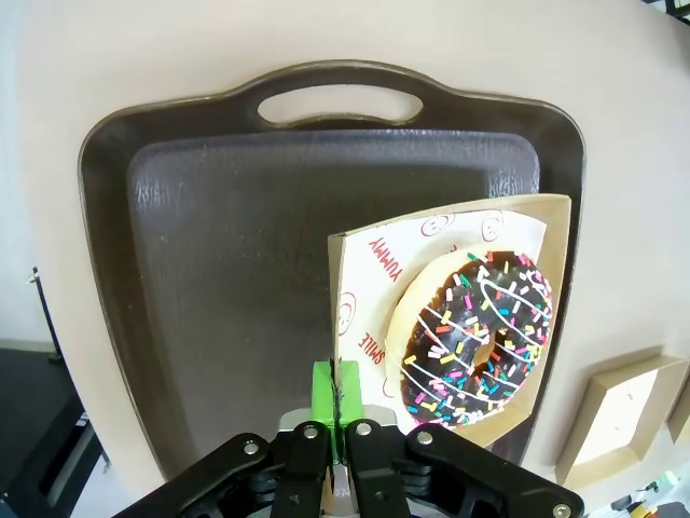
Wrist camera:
Which is more close to camera, the shallow box at 376,247 or the matte brown tray at 216,270? The shallow box is in front.
Compute the depth of the spot at 472,289 in camera coordinates. That's 0.152 metres.
Give the depth of the chocolate sprinkled donut at 475,336 relative to the camera. Around 0.156 metres.
